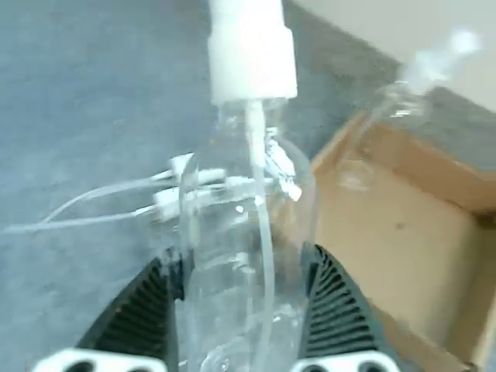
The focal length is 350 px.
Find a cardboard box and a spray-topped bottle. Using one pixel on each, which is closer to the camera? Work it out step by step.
Cardboard box: pixel (414, 236), depth ≈ 28.7 cm
Spray-topped bottle: pixel (398, 105), depth ≈ 24.2 cm
Comparison: 24.2 < 28.7
Closer to the camera: spray-topped bottle
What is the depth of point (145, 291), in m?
0.10
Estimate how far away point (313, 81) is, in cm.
39.6
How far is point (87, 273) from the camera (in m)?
0.24
